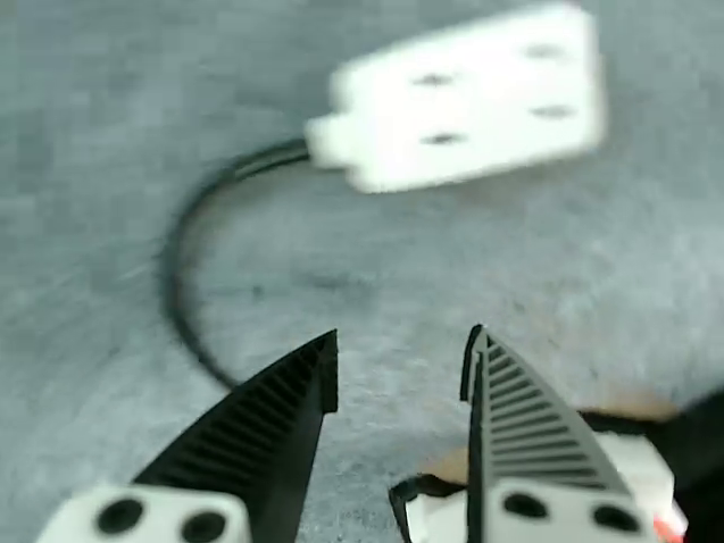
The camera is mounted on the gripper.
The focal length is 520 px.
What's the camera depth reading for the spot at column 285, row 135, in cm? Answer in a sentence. From the viewpoint of this photo, the spot at column 285, row 135 is 12.2 cm away.
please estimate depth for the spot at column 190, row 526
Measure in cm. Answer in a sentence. The camera is separated from the spot at column 190, row 526 by 7.3 cm.
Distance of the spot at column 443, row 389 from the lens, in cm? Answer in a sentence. Seen from the camera, the spot at column 443, row 389 lies at a depth of 17.6 cm.
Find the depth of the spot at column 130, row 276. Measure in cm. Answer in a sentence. The camera is separated from the spot at column 130, row 276 by 14.5 cm.
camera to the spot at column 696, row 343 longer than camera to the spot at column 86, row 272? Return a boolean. true
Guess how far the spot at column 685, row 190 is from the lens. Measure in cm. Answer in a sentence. The scene depth at the spot at column 685, row 190 is 13.6 cm.
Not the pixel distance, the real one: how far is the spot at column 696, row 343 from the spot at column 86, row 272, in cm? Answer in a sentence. The spot at column 696, row 343 and the spot at column 86, row 272 sit about 18.8 cm from each other.
